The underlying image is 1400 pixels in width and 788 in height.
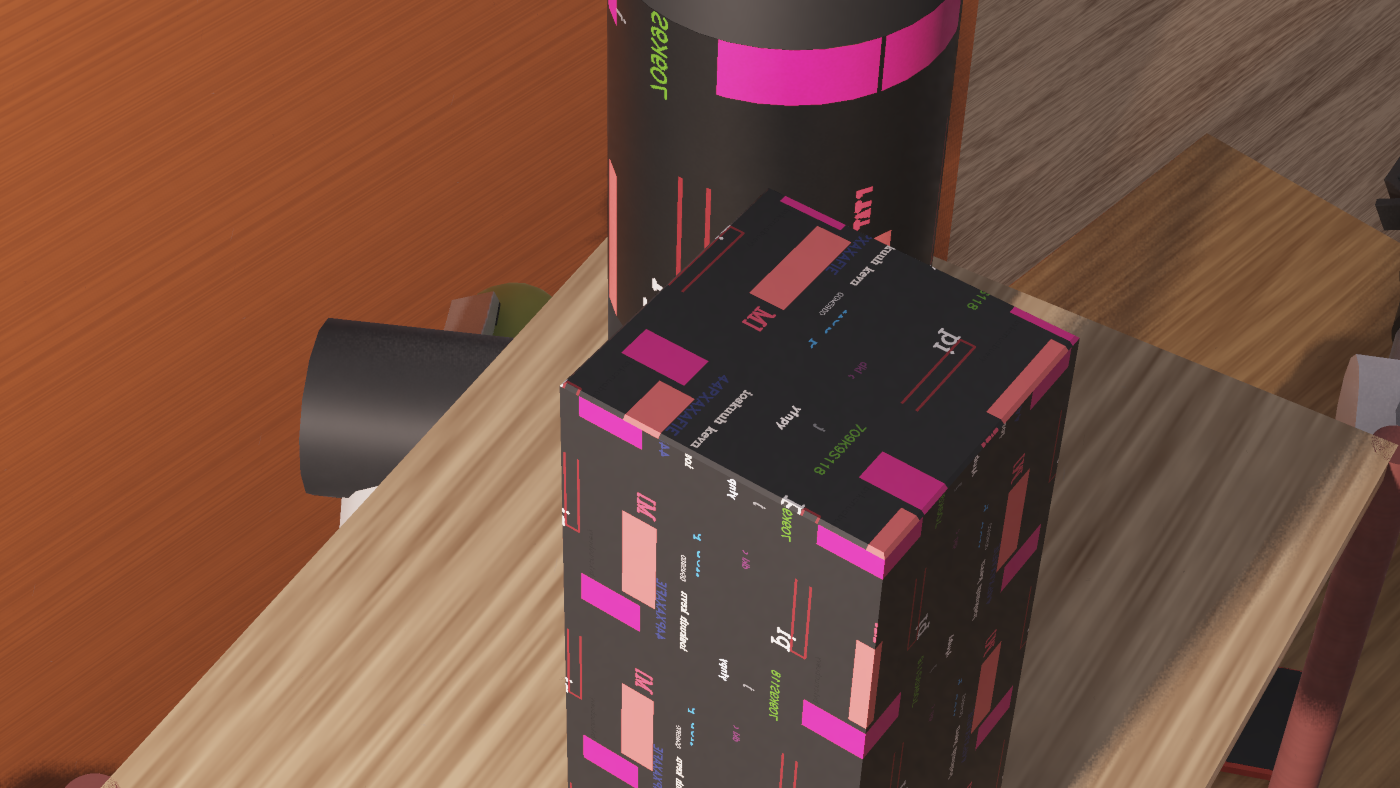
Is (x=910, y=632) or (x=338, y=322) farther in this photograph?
(x=338, y=322)

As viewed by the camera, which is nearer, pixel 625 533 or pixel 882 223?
pixel 625 533

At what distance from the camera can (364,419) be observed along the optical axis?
1.135 m

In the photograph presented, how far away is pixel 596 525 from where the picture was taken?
53.2 cm

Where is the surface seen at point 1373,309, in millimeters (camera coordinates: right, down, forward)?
(421, -53, 1681)

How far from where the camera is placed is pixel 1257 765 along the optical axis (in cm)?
142.4

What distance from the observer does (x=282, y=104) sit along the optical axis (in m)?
1.403

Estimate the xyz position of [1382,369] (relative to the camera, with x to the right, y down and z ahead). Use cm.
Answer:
(37.2, -1.3, 146.6)

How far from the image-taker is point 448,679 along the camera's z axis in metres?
0.690

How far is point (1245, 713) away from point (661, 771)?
18.7cm

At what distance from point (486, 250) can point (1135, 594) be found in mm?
940

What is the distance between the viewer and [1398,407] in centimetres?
144.7

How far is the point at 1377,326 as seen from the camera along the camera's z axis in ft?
5.480

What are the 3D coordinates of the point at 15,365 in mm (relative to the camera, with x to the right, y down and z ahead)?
(-345, -14, 1355)

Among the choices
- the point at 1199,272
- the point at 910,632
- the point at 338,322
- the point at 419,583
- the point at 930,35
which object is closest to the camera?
the point at 910,632

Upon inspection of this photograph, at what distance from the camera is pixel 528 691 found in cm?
68.8

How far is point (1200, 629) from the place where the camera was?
0.707 m

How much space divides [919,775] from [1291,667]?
0.961 metres

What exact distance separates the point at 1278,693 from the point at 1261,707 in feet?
0.047

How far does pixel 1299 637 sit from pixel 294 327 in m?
0.587

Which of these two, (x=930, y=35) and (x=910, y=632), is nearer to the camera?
(x=910, y=632)

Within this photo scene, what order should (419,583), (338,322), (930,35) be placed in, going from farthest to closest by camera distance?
1. (338,322)
2. (419,583)
3. (930,35)

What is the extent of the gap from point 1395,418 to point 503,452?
824 mm
